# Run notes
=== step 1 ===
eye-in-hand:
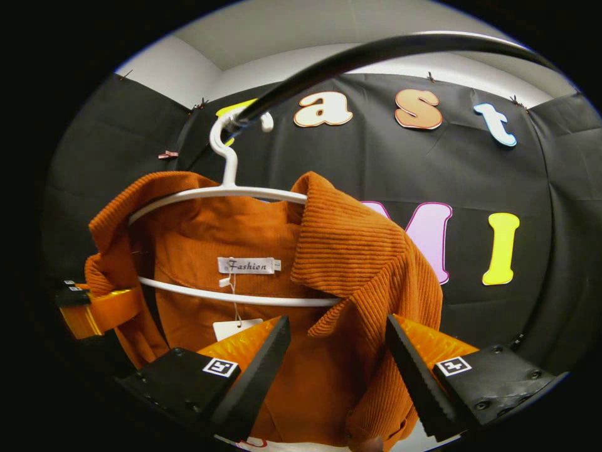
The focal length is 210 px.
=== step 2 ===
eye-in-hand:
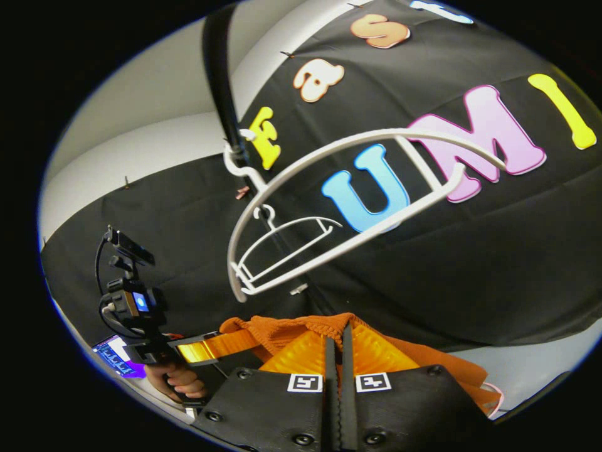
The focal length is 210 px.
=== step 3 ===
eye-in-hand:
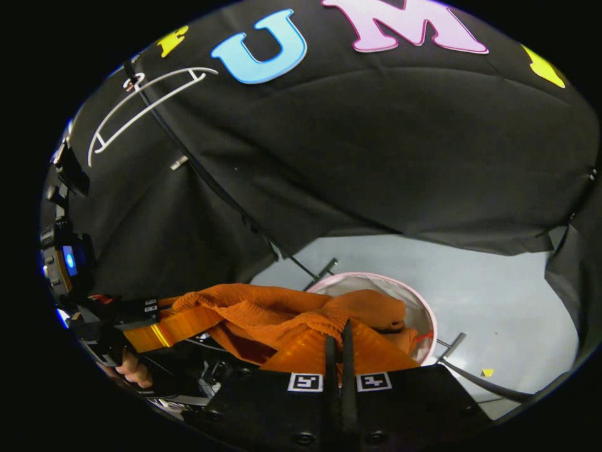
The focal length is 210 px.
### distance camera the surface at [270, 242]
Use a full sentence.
From the lens, the surface at [270, 242] is about 55.8 in away.

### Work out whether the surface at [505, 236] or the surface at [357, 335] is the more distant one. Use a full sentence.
Out of the surface at [505, 236] and the surface at [357, 335], the one further from the camera is the surface at [505, 236].

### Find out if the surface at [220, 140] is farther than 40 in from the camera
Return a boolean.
false

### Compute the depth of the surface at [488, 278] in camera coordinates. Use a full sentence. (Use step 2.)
Looking through the camera, the surface at [488, 278] is about 17.1 in away.

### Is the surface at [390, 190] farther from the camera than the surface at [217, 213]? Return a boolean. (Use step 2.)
false

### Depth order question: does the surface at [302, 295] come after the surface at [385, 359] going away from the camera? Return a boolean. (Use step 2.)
true

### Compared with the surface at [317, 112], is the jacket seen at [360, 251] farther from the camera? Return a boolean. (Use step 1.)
false

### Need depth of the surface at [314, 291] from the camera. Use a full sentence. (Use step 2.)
The surface at [314, 291] lies at roughly 42.2 in from the camera.

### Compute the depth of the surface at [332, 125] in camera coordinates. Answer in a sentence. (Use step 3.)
The distance between the camera and the surface at [332, 125] comes out to 21.0 in.

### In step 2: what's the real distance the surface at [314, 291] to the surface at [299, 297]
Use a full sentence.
The surface at [314, 291] and the surface at [299, 297] are 4.0 in apart.

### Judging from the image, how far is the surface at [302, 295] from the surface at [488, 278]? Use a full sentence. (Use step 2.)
The actual distance between the surface at [302, 295] and the surface at [488, 278] is close to 37.6 in.

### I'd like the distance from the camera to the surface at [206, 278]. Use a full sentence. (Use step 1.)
In camera coordinates, the surface at [206, 278] has a depth of 6.4 in.

